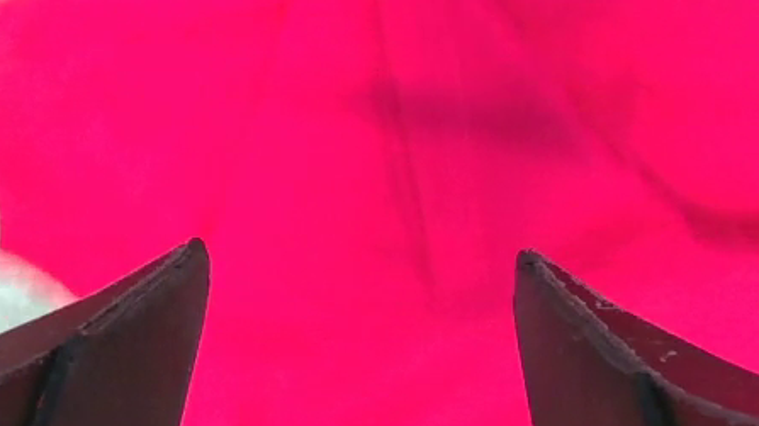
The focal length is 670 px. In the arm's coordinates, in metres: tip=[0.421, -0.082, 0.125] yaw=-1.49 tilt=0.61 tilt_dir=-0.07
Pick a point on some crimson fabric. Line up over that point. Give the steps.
Crimson fabric: pixel (651, 77)
Where the gripper would land: (343, 154)
Error right in the picture ~ 0.114 m
Error up in the picture ~ 0.030 m
Picture right, in the arm's axes = (cos(yaw), sin(yaw)) = (cos(-1.49), sin(-1.49)) = (0.081, -0.997)
Picture up, in the arm's axes = (-sin(yaw), cos(yaw)) = (0.997, 0.081)
Move = error right * picture right + error up * picture up = 0.114 * (0.081, -0.997) + 0.030 * (0.997, 0.081) = (0.039, -0.111) m
Goal = tip + move = (0.421, -0.082) + (0.039, -0.111) = (0.460, -0.193) m
Length of the move = sqrt(0.039**2 + (-0.111)**2) = 0.118 m
Lined up before moving (within 0.02 m)? 0.118 >= 0.02, so no
